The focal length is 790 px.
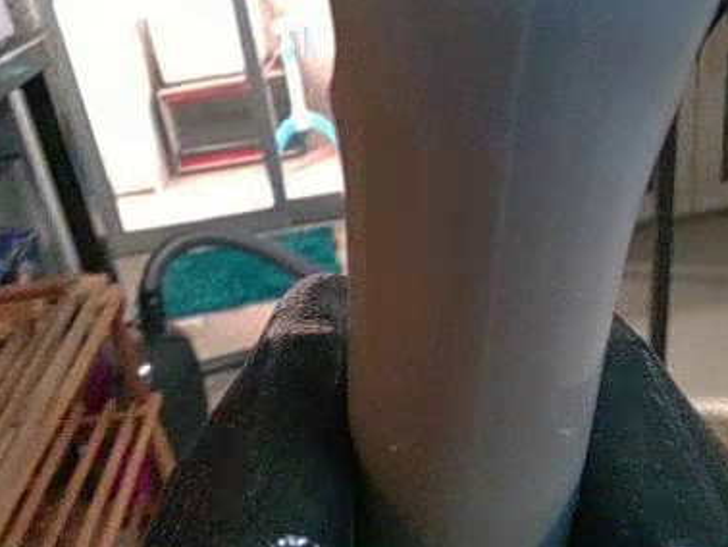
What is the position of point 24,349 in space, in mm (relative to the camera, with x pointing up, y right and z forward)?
(-81, -362, 846)

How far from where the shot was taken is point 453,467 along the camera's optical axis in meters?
0.059

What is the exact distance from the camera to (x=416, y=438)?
0.195 ft

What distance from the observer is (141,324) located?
1130 millimetres

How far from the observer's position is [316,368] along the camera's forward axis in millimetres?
69

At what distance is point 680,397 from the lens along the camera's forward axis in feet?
0.226

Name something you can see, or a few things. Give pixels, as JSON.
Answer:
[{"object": "broom handle", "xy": [520, 128]}]

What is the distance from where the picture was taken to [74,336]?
2.792 ft

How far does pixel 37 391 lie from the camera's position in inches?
30.14

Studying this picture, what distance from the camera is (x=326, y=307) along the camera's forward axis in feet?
0.246

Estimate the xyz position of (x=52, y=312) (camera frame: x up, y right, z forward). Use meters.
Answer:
(-0.044, -0.352, 0.898)
